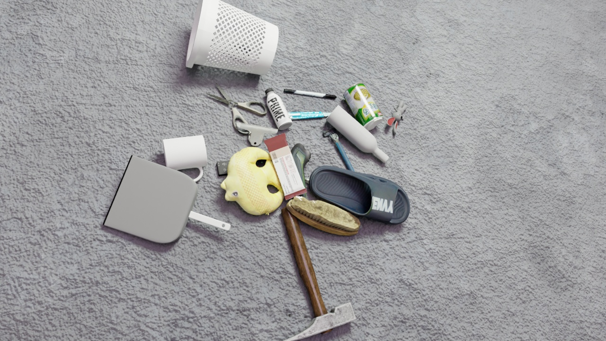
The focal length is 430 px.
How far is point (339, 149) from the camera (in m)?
1.146
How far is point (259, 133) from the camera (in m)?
1.081
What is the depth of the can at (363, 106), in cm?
120.2
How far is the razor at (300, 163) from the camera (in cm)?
108.6
